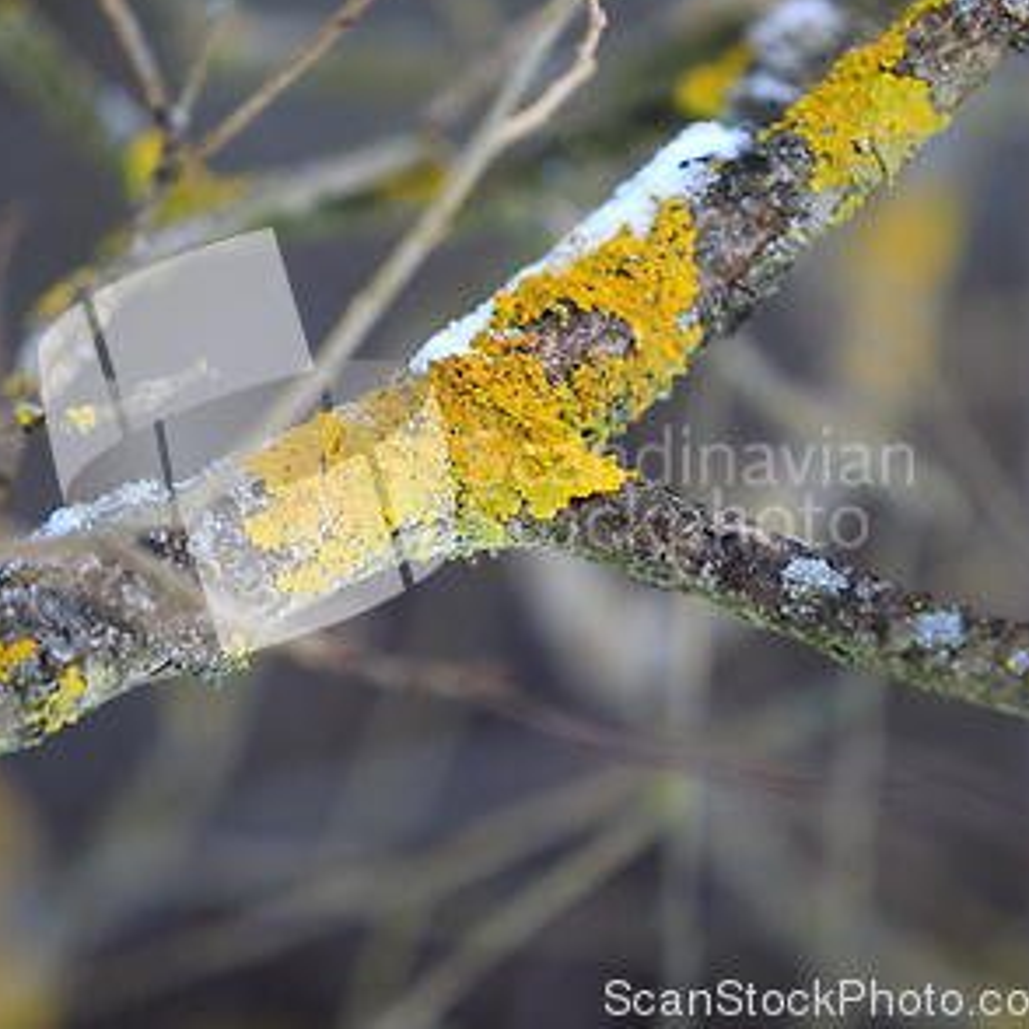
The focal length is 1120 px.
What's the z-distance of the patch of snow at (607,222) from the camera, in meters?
0.16 m
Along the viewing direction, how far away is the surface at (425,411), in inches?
6 in
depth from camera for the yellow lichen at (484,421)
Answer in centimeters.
14 cm
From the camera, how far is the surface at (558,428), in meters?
0.14 m
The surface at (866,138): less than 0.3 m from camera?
Yes
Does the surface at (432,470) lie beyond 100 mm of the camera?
Yes
